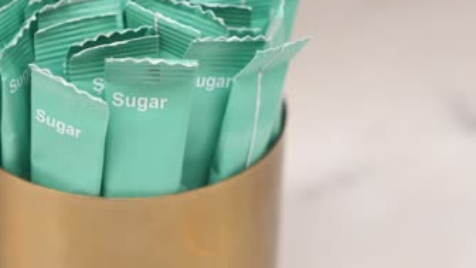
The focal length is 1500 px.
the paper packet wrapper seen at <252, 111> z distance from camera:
14 in.
